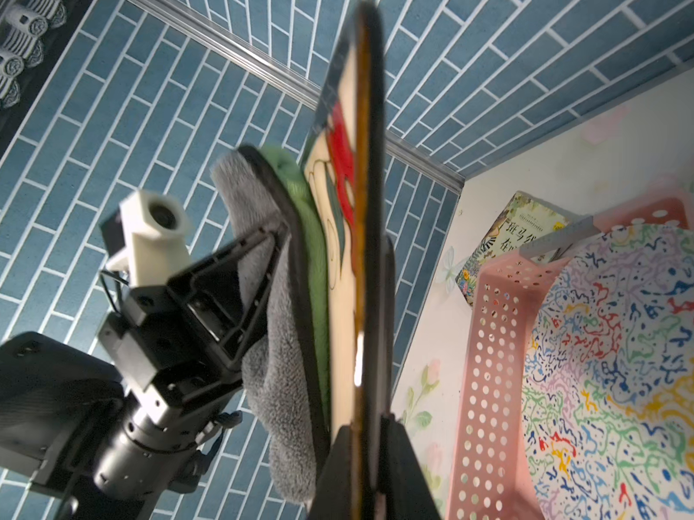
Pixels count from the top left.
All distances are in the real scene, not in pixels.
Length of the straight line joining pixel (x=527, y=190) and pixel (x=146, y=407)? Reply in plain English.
roughly 55.7 centimeters
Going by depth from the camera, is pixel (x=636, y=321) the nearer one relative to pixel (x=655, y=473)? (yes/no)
no
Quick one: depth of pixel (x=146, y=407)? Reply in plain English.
Estimated at 14.0 centimeters.
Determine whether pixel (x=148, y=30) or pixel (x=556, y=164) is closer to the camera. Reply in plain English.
The nearer one is pixel (x=556, y=164).
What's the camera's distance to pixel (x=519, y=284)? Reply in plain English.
Depth: 36.6 centimeters.
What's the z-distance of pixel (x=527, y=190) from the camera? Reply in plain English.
Around 48.4 centimeters.
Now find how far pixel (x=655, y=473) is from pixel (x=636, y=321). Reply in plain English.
It's about 9.1 centimeters.
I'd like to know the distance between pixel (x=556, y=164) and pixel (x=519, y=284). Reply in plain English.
The distance is about 21.3 centimeters.
